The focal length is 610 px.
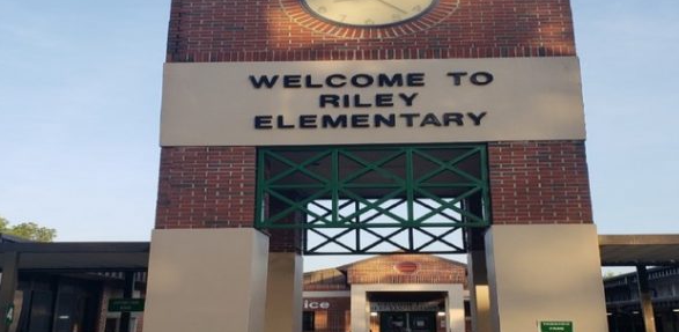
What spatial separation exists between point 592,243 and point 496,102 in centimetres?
292

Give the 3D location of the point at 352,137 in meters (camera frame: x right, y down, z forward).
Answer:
(0.23, -0.52, 10.97)

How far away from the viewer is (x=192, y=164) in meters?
11.0

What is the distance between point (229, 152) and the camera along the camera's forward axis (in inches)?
434

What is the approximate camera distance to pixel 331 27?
457 inches

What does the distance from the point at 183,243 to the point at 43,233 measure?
6366cm

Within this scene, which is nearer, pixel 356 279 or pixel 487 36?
pixel 487 36

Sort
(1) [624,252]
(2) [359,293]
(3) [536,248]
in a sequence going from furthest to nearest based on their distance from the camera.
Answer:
1. (2) [359,293]
2. (1) [624,252]
3. (3) [536,248]

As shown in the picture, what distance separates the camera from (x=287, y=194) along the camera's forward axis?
15573 mm

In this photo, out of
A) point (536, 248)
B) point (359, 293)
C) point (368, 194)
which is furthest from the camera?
point (359, 293)

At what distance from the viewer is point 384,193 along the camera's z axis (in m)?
16.3

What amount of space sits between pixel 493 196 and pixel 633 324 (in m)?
22.3

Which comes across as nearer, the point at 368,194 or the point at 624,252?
the point at 624,252

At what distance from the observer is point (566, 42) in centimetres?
1109

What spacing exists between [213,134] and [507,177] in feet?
17.3

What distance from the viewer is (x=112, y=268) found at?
15.4 meters

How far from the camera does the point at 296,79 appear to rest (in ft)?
37.0

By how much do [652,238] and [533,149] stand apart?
260 centimetres

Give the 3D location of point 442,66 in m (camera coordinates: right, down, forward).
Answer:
(1.89, -1.83, 11.14)

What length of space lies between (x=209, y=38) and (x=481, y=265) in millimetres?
8647

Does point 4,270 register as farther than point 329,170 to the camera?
No

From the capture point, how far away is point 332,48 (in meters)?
11.5

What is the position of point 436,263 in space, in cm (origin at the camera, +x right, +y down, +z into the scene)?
(527, 526, 3307)
